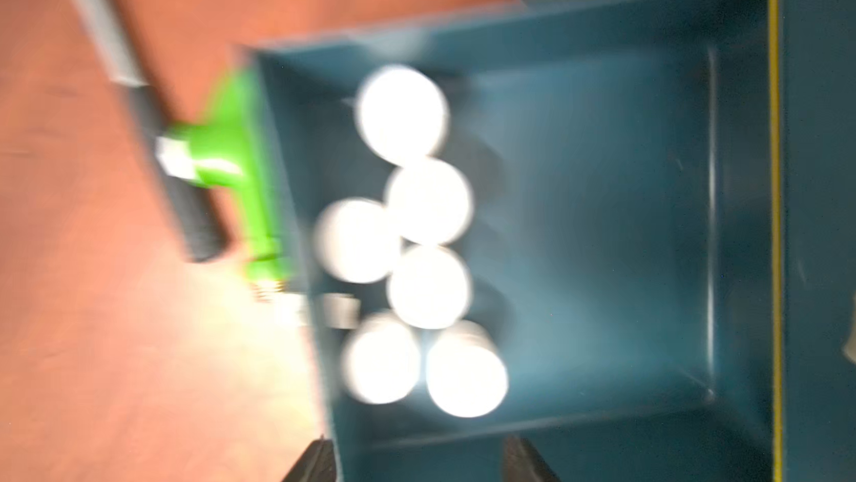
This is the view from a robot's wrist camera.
The horizontal offset in the image from the tool tip to the teal drawer at column 585, row 469 is 78 millimeters right.
Moving straight along its axis, the tool tip reaches the level of the teal drawer at column 585, row 469 after 48 millimeters.
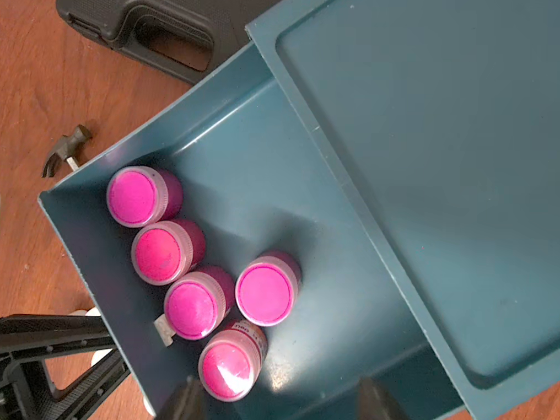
The horizontal offset in the image from the tool tip to the drawer at column 287, row 188 is 1 millimeter left.
Moving straight along its axis, the tool tip reaches the level of the drawer at column 287, row 188 after 162 millimeters.
